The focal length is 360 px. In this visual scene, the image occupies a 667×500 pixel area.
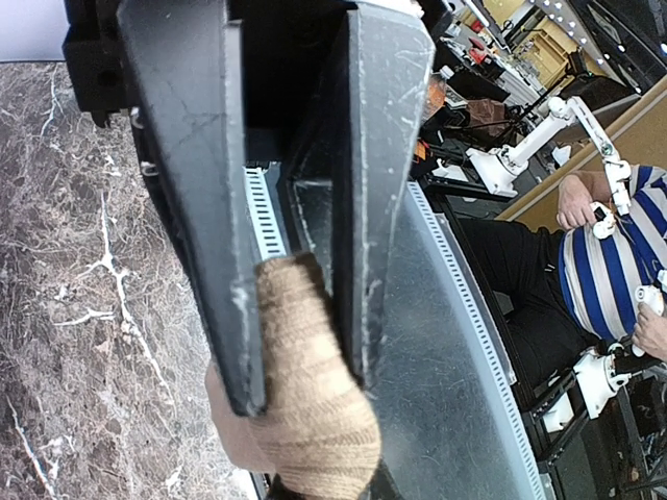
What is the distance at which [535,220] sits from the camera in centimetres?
171.7

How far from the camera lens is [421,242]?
0.658m

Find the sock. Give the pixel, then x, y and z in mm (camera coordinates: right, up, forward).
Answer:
(322, 438), at (0, -33, 58)

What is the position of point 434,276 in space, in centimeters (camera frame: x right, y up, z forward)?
(19.7, -4.5, 62.7)

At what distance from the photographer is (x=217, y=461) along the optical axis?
0.318 meters

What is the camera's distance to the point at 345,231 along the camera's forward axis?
2.41 inches

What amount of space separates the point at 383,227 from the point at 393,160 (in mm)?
12

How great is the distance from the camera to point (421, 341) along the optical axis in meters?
0.535

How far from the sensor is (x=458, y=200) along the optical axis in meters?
0.863

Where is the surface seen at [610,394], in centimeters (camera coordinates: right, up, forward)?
(70.8, -35.5, 64.2)

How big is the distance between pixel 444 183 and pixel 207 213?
2.632 ft

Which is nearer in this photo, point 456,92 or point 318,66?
point 318,66

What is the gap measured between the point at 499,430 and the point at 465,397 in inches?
4.16

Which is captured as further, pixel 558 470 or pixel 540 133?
pixel 540 133

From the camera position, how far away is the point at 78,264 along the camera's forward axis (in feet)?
1.138

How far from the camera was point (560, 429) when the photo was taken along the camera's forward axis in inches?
23.47

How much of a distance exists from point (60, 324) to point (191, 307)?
15.5 centimetres

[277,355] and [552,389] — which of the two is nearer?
[277,355]
